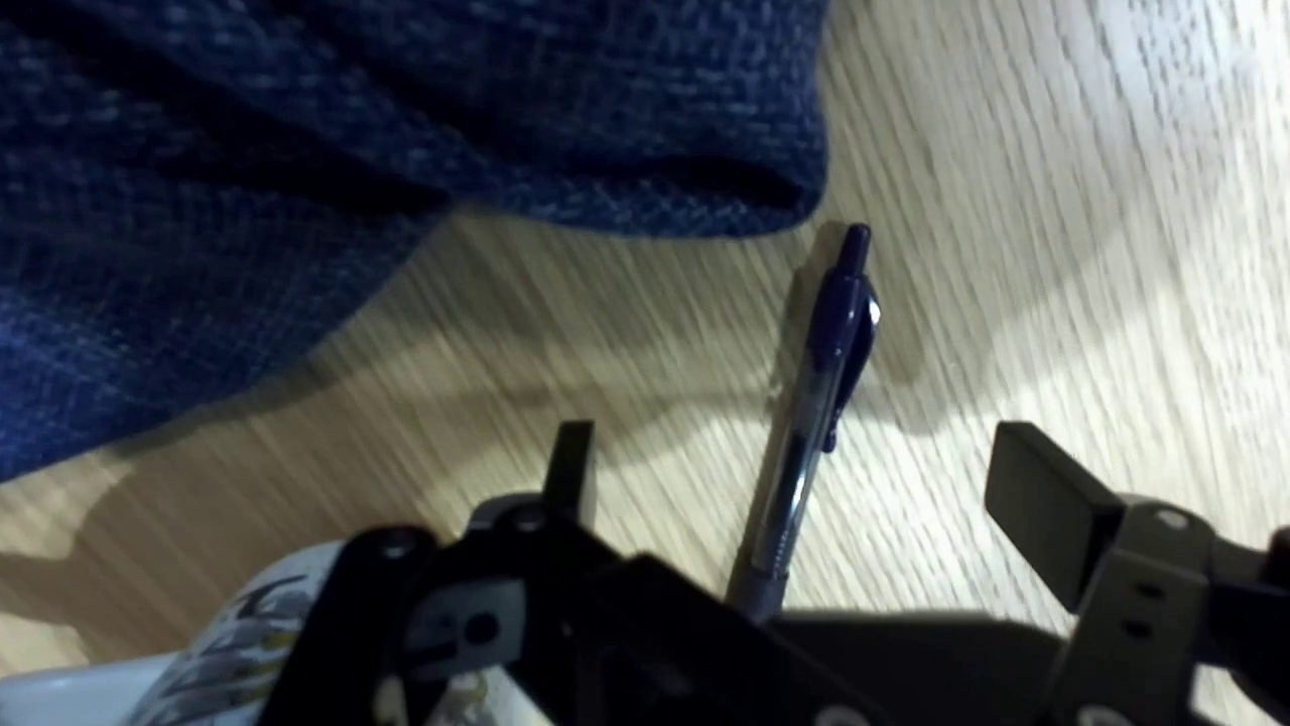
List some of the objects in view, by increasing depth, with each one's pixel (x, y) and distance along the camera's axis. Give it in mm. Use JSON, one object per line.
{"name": "dark blue cloth", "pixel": [195, 194], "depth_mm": 105}
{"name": "white ceramic mug", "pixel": [227, 676], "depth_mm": 131}
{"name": "blue pen", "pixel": [845, 319], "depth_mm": 162}

